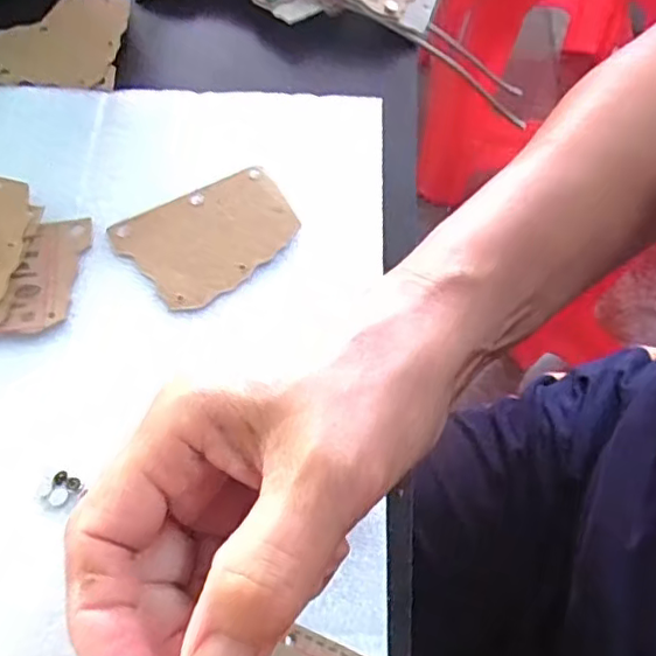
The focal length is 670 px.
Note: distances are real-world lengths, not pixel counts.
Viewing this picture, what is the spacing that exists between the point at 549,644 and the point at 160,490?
29.7cm

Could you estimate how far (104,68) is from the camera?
1.168ft

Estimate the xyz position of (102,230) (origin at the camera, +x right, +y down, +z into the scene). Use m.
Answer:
(-0.103, -0.044, 0.303)

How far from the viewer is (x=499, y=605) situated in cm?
39.2

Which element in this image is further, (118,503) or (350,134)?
(350,134)

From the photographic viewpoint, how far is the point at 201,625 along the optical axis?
156 millimetres

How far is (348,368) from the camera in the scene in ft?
0.589

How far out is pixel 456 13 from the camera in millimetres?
1235

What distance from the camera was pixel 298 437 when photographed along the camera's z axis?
0.168 m

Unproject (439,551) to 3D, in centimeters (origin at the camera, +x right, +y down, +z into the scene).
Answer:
(6.7, 13.6, 40.4)

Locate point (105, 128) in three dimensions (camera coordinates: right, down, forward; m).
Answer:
(-0.111, -0.099, 0.331)

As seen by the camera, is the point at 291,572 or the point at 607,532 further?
the point at 607,532

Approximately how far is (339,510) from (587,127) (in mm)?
181

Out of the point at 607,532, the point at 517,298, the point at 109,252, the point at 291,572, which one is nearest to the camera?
the point at 291,572

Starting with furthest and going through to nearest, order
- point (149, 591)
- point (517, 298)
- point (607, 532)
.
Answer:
point (607, 532) > point (517, 298) > point (149, 591)

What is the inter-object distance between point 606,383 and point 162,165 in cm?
30.6

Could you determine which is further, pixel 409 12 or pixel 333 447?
pixel 409 12

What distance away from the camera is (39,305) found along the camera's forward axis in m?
0.285

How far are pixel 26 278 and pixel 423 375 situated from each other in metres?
0.195

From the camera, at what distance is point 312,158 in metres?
0.320

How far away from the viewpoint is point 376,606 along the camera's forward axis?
0.234m

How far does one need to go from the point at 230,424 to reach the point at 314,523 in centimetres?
3.5

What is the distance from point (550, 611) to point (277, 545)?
0.936 ft
